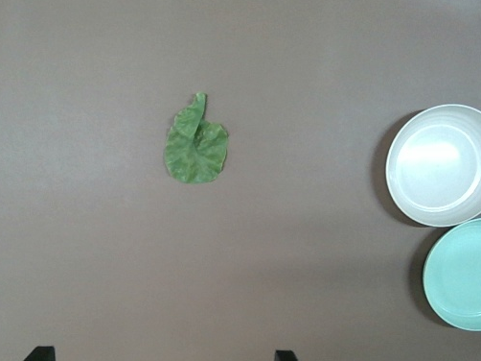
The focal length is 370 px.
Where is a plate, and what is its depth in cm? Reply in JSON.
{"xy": [457, 276], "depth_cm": 63.9}
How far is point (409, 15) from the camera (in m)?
0.598
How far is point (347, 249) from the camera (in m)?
0.647
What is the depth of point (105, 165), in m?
0.636
